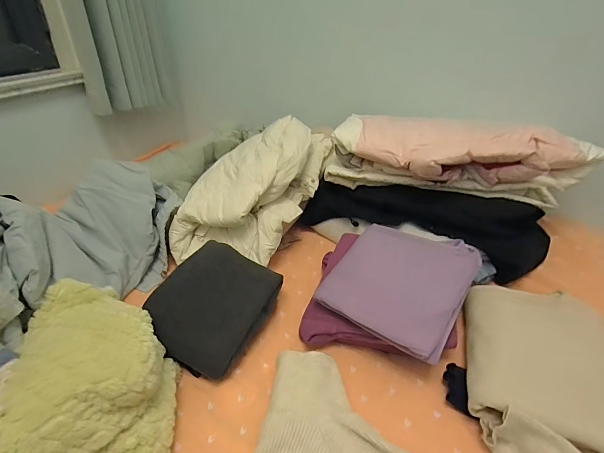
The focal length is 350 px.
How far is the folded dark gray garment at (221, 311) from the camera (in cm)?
67.2
